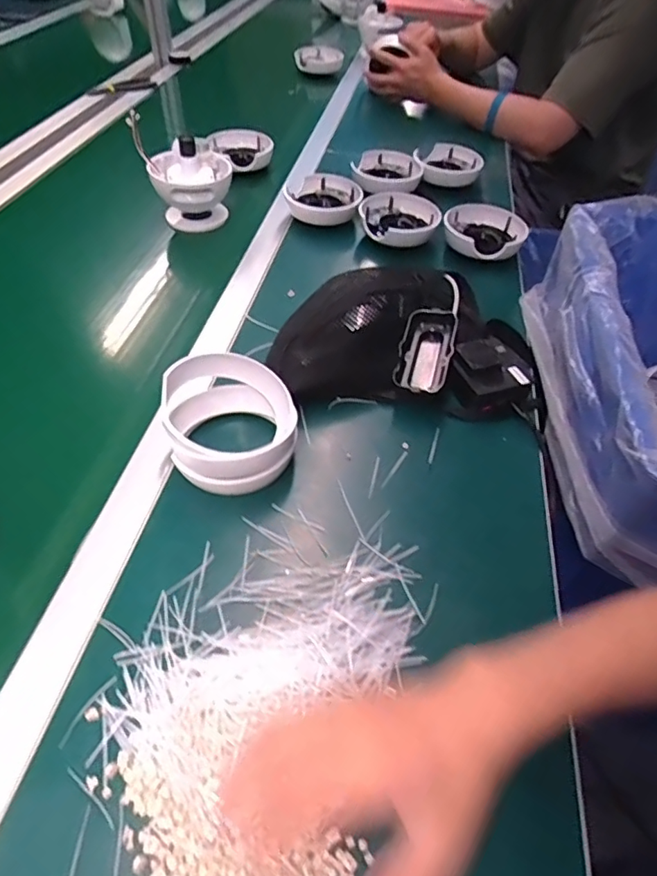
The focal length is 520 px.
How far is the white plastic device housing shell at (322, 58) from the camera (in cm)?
133.7
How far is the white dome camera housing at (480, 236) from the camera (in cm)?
76.3
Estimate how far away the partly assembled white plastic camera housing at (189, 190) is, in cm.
75.4
